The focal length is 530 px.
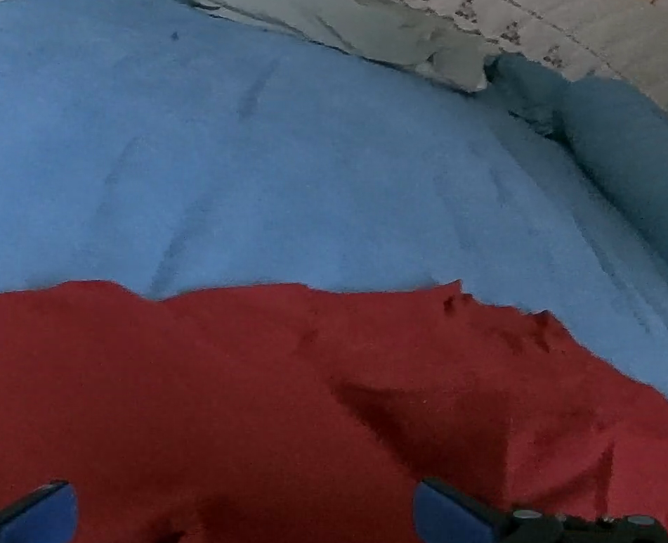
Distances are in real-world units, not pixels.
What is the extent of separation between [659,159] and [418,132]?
1.644 ft

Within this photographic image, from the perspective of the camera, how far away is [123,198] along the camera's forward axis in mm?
321

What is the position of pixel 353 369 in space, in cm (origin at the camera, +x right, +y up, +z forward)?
(1.1, -5.0, 27.0)

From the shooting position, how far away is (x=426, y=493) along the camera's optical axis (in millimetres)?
123

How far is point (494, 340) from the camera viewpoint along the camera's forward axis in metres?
0.35

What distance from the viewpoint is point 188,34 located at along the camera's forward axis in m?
0.70

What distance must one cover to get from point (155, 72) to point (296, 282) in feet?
1.19

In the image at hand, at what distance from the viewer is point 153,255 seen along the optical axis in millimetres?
286

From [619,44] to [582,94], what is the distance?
0.57 m

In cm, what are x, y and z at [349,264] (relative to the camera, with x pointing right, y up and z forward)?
(1.1, 0.5, 35.7)

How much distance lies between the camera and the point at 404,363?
0.29 meters

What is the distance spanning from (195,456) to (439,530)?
0.11 meters

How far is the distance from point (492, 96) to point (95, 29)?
3.047 ft

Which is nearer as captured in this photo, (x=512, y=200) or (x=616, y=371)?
(x=616, y=371)

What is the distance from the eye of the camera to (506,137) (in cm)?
90.9

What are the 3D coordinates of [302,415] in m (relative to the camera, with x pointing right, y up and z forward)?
(-0.014, -0.064, 0.230)

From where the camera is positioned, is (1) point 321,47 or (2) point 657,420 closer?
(2) point 657,420

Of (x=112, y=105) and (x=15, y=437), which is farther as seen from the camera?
(x=112, y=105)

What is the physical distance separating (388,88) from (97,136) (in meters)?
0.57

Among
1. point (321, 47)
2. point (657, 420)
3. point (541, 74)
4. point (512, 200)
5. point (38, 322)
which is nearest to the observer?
point (38, 322)

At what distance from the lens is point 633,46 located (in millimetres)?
1395

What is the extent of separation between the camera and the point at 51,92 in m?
0.41

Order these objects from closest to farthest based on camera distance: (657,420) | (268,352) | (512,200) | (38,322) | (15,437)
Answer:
1. (15,437)
2. (38,322)
3. (268,352)
4. (657,420)
5. (512,200)
